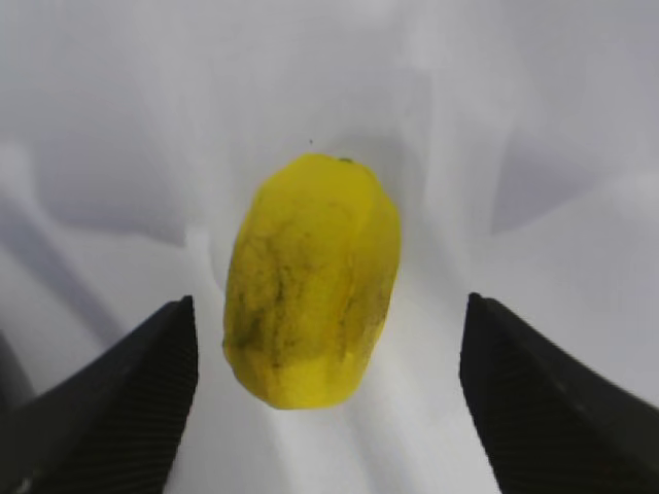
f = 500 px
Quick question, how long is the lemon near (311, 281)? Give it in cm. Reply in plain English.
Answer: It comes to about 6.4 cm.
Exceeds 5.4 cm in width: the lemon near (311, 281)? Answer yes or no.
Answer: No.
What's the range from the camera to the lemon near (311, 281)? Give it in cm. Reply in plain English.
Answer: Close to 11.4 cm.
